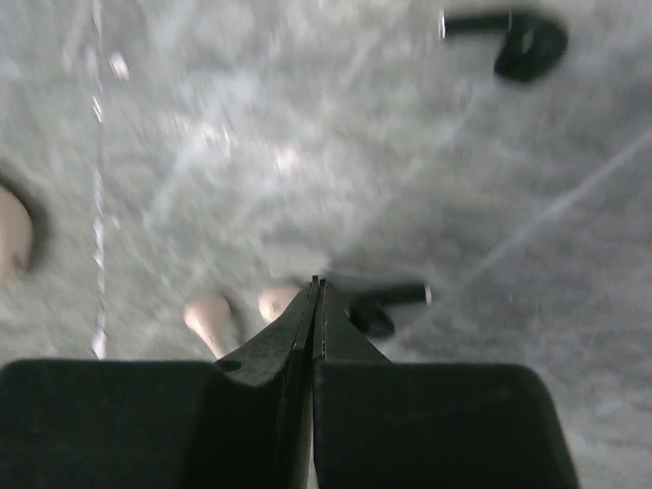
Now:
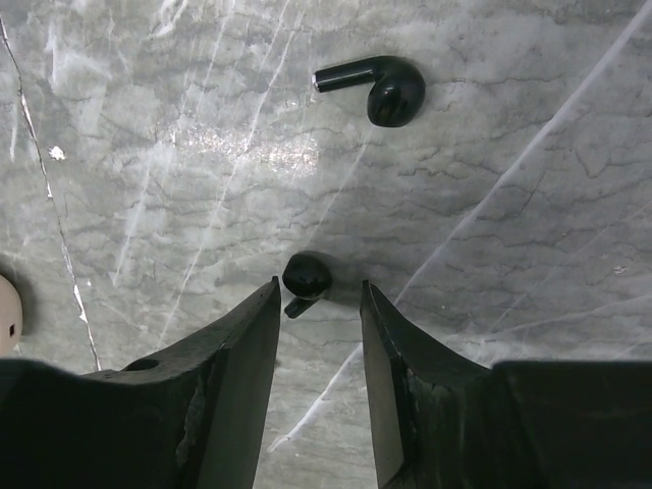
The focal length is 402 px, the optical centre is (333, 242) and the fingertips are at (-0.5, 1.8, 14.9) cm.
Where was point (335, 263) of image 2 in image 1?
[405, 233]
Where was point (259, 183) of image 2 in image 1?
[343, 133]
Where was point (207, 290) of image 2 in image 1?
[251, 247]
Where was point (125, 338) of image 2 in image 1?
[141, 290]
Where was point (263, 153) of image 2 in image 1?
[358, 99]
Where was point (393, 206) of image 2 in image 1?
[486, 177]
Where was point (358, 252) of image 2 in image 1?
[433, 224]
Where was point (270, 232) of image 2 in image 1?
[341, 190]
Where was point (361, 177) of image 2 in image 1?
[459, 141]
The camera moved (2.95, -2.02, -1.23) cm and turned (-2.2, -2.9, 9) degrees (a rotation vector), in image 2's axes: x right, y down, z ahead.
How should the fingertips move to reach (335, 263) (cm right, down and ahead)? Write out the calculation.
Match in image 1: (405, 233)
Lens distortion: small
With the camera's turn undone = (405, 233) rotated by (2.2, 2.9, -9) degrees = (423, 205)
Shift in x = 423 - 335 = 88 px
Pixels from centre = 423 - 333 = 90 px
Depth = (focal length * move right - pixels from centre * move ahead) / shift = (402 * 2.95 - 90 * (-1.23)) / 88 = (1185.9 - (-110.7)) / 88 = 1296.6 / 88 = 14.7 cm
Right of the camera = (x - centre x) * depth / focal length = (335 - 333) * 14.7 / 402 = 0.1 cm
Down from the camera = (y - centre y) * depth / focal length = (263 - 242) * 14.7 / 402 = 0.8 cm
From the fingertips = (right, down, depth) - fingertips = (0.1, 0.8, 14.7) - (-0.5, 1.8, 14.9) = (0.6, -1.0, -0.2) cm
If I closed now, would that point be between the fingertips? maybe
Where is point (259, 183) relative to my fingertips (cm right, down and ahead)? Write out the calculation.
Match in image 1: (343, 133)
Lens distortion: small
With the camera's turn undone = (343, 133) rotated by (2.2, 2.9, -9) degrees = (345, 114)
Shift in x = 345 - 259 = 86 px
Pixels from centre = 345 - 333 = 12 px
Depth = (focal length * move right - pixels from centre * move ahead) / shift = (402 * 2.95 - 12 * (-1.23)) / 86 = (1185.9 - (-14.76)) / 86 = 1200.66 / 86 = 14.0 cm
Right of the camera = (x - centre x) * depth / focal length = (259 - 333) * 14.0 / 402 = -2.6 cm
Down from the camera = (y - centre y) * depth / focal length = (183 - 242) * 14.0 / 402 = -2.1 cm
From the fingertips = (right, down, depth) - fingertips = (-2.6, -2.1, 14.0) - (-0.5, 1.8, 14.9) = (-2.1, -3.9, -0.9) cm
If I closed now, would that point be between the fingertips? no
